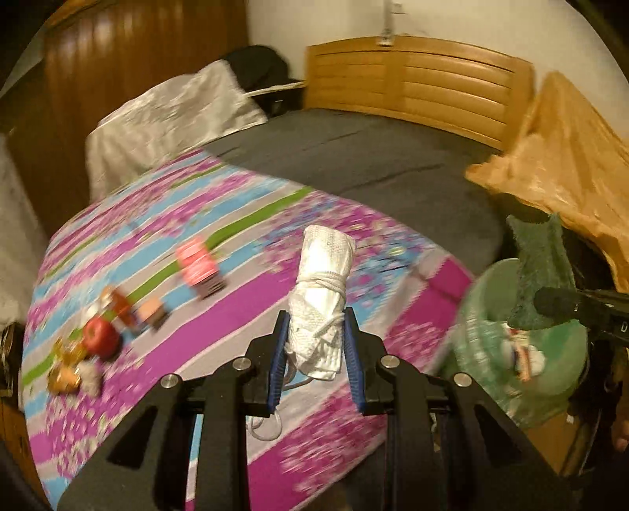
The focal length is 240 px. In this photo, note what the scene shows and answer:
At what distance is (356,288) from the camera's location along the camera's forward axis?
14.65 inches

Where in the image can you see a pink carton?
(197, 263)

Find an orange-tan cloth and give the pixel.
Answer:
[562, 157]

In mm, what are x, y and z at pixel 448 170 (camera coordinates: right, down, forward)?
(438, -297, 676)

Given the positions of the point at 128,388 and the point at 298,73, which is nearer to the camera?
the point at 128,388

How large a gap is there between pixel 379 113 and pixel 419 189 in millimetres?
948

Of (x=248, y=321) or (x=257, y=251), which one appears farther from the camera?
(x=257, y=251)

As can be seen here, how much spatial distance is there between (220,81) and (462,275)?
6.253 ft

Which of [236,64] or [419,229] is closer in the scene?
[419,229]

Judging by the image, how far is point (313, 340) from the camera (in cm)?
9.2

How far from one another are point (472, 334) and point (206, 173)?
0.94 metres

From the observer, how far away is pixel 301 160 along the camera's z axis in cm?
79.5

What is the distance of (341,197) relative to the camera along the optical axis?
582 mm

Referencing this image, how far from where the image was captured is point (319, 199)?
1.909ft

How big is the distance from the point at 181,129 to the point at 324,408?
5.700 feet

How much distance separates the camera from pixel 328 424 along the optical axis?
220mm

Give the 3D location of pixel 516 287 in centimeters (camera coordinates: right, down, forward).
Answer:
(36.7, 5.0, 32.9)

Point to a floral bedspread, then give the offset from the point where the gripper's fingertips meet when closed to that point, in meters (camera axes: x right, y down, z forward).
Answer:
(220, 315), offset (-0.149, 0.051, 0.216)

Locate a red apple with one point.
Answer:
[100,338]

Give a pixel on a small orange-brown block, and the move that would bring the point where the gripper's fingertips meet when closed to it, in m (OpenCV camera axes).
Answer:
(151, 311), offset (-0.266, 0.048, 0.186)

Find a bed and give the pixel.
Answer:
[374,165]

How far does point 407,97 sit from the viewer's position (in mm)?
1043

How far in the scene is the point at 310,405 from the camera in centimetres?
23.6
